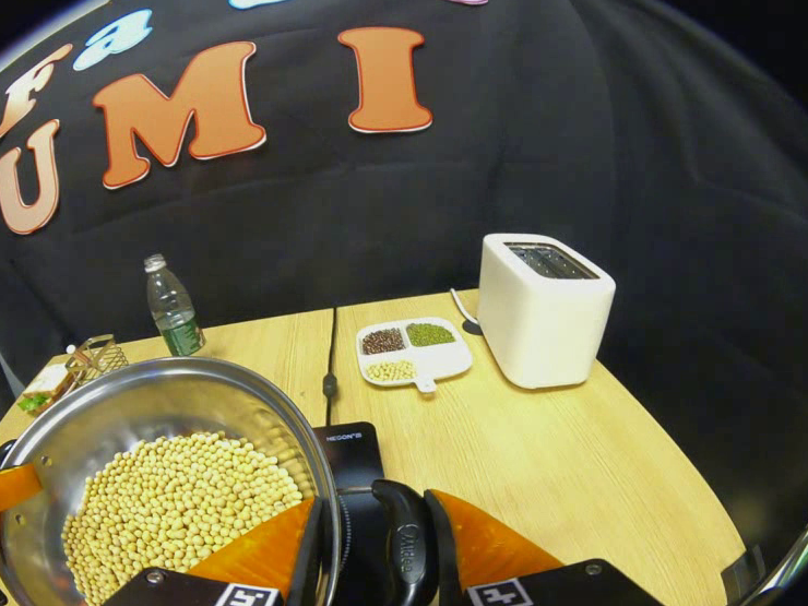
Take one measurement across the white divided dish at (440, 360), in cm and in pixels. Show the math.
Real size ≈ 16.1 cm
Opposite edges: (358, 363), (469, 349)
Size in the image = √((469 - 358)² + (363 - 349)²) = 112 px
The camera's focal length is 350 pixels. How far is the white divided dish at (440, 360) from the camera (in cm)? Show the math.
Distance from the camera = focal length · real size / size in the image = 350 · 16.1 / 112 = 50.3 cm
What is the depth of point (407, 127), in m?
0.56
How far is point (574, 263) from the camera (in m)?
0.39
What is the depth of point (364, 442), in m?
0.33
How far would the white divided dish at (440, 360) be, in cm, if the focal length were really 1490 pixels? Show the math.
Distance from the camera = focal length · real size / size in the image = 1490 · 16.1 / 112 = 214.2 cm
